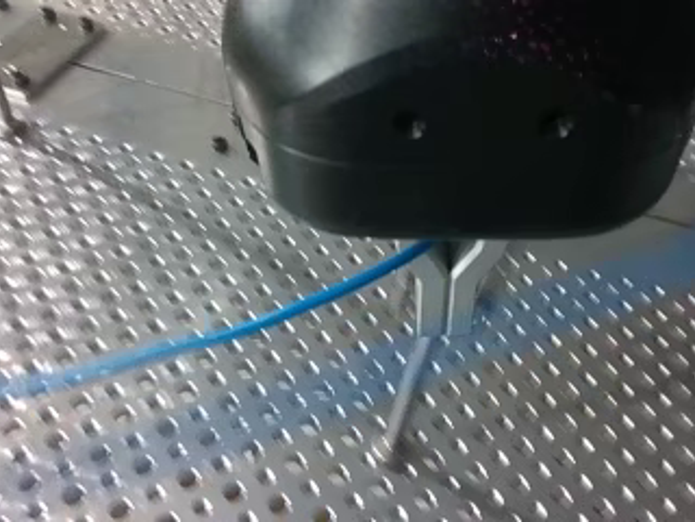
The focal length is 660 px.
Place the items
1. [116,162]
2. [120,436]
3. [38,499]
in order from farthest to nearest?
[116,162]
[120,436]
[38,499]

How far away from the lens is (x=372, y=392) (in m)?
0.321

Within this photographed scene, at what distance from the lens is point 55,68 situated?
18.44 inches

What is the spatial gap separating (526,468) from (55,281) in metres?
0.251

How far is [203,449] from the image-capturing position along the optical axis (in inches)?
11.57

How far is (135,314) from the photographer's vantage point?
339mm

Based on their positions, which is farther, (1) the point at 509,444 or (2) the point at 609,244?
(2) the point at 609,244

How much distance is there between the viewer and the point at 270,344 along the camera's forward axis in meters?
0.334

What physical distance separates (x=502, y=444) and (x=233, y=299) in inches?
6.18

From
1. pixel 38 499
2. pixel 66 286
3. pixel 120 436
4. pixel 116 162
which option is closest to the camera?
pixel 38 499

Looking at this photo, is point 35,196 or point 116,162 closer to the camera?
point 35,196

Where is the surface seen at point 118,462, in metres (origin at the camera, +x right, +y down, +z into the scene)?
(-0.097, 0.086, 0.287)

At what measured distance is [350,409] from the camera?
313 mm

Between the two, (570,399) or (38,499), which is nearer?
(38,499)

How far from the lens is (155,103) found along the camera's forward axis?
0.459m

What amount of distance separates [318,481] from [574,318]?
173 millimetres

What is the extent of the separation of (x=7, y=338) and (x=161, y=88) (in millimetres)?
218

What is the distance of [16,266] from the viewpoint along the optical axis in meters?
0.353

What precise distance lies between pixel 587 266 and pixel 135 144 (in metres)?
0.291

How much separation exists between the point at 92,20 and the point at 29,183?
17.2cm

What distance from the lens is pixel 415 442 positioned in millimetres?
305

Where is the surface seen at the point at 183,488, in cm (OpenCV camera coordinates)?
(-6.9, 9.5, 28.2)

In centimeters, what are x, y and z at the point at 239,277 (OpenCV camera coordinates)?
(-5.8, 0.9, 36.2)
